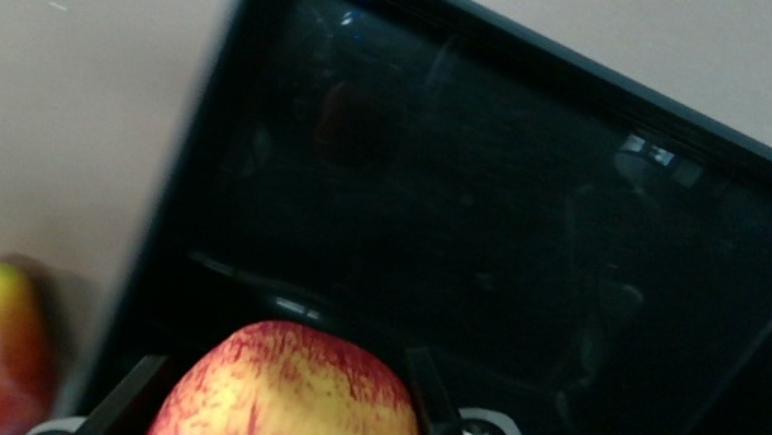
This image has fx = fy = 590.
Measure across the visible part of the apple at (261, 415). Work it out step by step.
Physical size: about 5.6 cm
Edges: (157, 415), (414, 415)
Size in pixels = 414 - 157 = 257 px
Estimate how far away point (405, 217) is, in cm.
30.5
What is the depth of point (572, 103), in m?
0.281
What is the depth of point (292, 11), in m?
0.278
